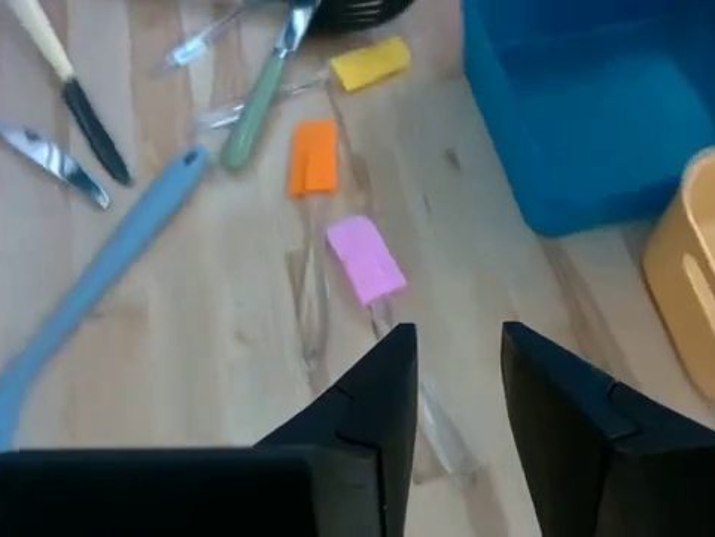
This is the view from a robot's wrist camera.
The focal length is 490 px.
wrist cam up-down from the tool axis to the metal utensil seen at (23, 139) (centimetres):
up: 2.0
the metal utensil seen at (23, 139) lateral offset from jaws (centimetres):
left: 28.8
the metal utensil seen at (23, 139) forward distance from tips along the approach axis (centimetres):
24.6
